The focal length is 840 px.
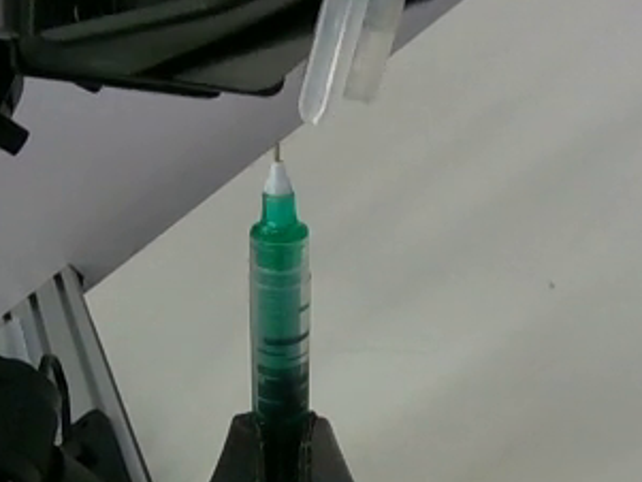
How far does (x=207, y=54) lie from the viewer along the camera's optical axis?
153 millimetres

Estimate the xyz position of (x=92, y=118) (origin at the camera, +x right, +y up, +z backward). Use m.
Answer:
(-0.194, 0.103, -0.718)

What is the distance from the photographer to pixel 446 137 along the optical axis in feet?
2.034

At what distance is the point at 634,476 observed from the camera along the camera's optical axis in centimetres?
37.9

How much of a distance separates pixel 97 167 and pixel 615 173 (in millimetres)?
437

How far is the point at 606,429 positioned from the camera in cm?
40.2

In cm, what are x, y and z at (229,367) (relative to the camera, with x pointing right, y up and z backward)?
(-6.3, -8.7, -56.5)

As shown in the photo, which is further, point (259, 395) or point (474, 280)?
point (474, 280)

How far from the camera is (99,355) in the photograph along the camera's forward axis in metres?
0.644

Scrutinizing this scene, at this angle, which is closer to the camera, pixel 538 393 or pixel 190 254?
pixel 538 393

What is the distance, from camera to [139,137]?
2.433 ft

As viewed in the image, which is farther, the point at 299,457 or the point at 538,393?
the point at 538,393

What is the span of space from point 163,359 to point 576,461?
317 mm

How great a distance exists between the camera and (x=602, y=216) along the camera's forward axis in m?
0.497

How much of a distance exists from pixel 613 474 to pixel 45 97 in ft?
1.737

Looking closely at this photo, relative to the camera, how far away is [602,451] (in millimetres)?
395

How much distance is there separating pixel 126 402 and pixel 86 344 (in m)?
0.090

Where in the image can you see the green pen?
(282, 267)
